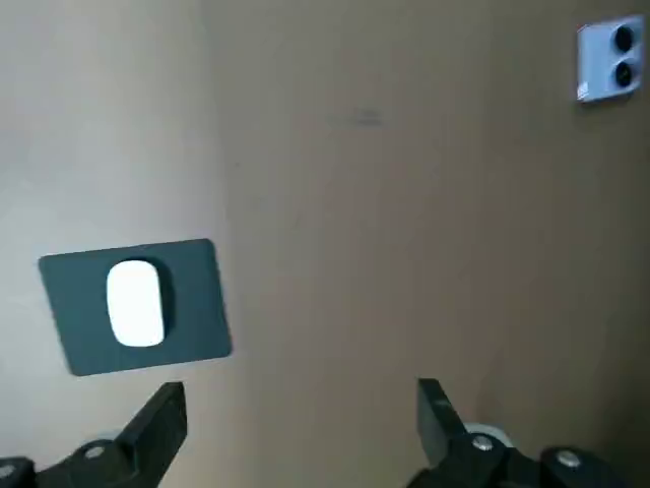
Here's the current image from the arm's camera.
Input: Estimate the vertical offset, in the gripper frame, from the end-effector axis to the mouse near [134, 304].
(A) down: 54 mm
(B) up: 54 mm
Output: A
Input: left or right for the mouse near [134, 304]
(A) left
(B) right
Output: A
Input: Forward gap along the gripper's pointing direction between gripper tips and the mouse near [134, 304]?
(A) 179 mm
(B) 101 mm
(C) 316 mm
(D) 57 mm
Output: C
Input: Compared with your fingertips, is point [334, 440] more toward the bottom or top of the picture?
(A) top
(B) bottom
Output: B
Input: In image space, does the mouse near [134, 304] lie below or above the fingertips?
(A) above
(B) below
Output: A
